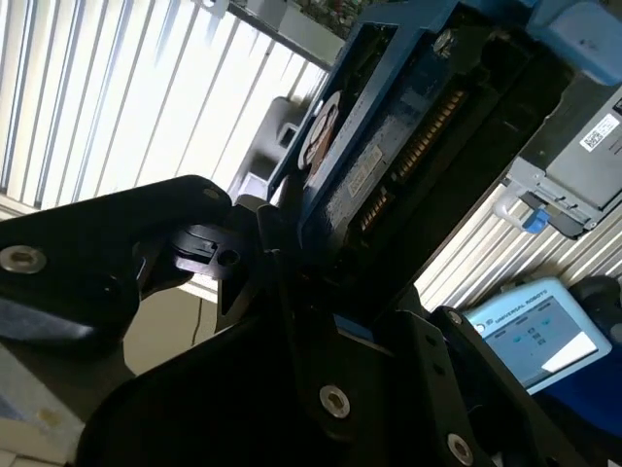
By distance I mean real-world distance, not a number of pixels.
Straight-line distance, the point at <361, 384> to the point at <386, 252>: 3.3 cm.
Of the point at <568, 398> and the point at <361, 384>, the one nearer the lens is the point at <361, 384>.
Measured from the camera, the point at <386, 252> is 9.6 cm away.
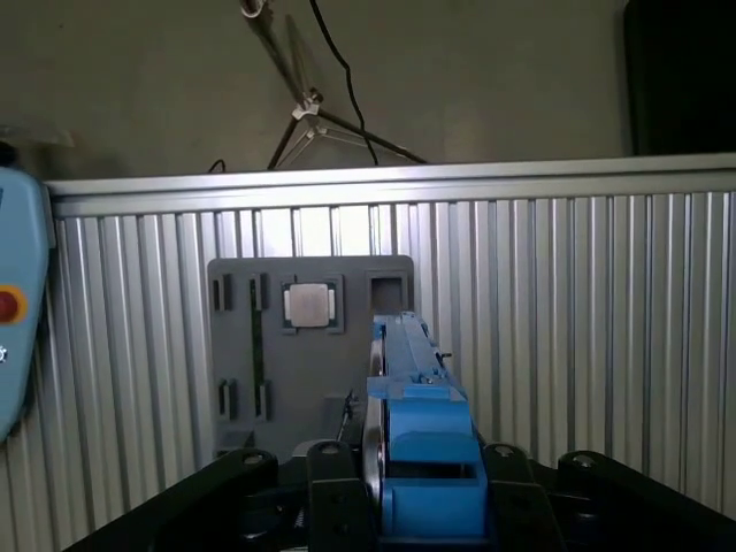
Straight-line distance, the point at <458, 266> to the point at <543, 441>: 20.6 cm.
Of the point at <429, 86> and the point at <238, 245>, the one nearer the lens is the point at <238, 245>.
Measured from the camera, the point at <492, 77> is 120.3 cm away.
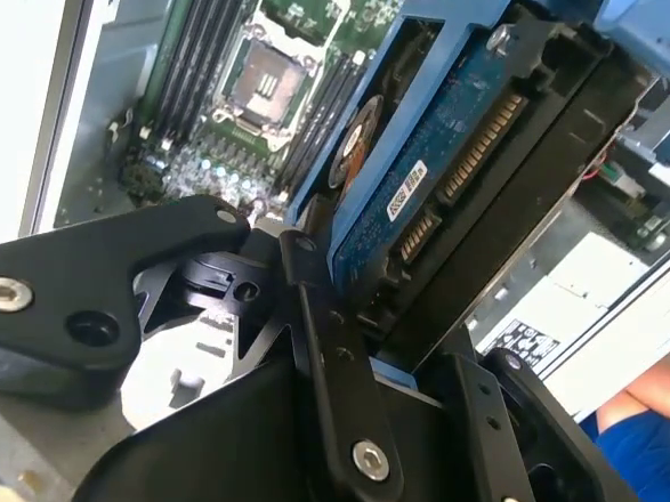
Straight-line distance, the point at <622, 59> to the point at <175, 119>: 40.5 cm.
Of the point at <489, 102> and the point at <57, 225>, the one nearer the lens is the point at <489, 102>.
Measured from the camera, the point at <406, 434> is 8.1 cm away.
